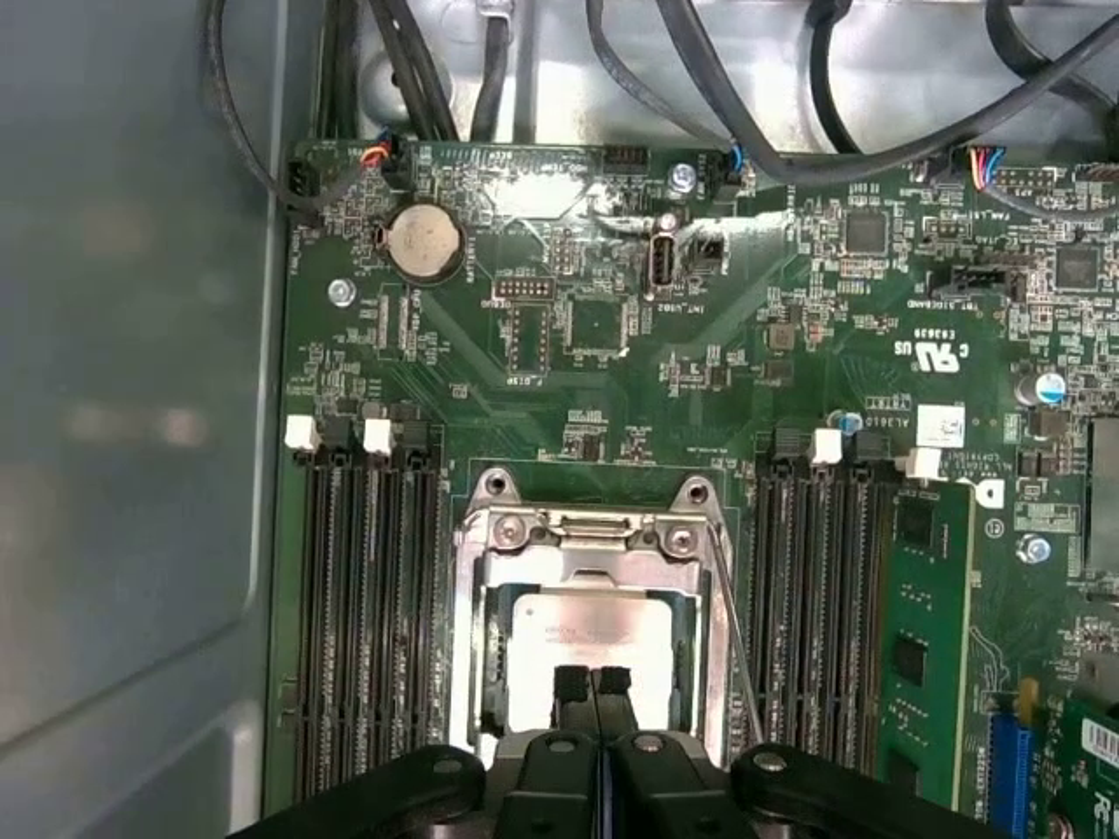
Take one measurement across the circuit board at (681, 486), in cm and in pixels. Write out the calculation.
Physical span: about 22.5 cm
Opposite edges: (279, 474), (1101, 500)
Apparent span = sqrt((1101 - 279)^2 + (500 - 474)^2) = 822 px
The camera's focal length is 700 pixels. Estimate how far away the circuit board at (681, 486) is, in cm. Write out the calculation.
Distance from the camera = focal length * physical span / apparent span = 700 * 22.5 / 822 = 19.2 cm
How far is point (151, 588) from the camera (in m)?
0.145
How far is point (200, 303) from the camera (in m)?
0.160
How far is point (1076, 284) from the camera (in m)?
0.189
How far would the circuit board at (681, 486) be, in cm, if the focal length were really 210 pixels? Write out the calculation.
Distance from the camera = focal length * physical span / apparent span = 210 * 22.5 / 822 = 5.7 cm
